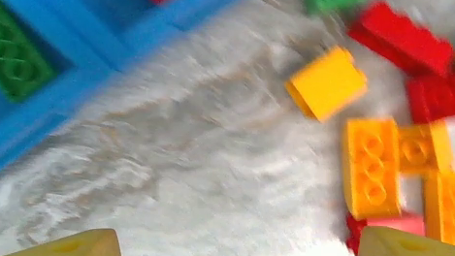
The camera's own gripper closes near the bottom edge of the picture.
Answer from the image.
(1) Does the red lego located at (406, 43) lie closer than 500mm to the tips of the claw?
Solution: yep
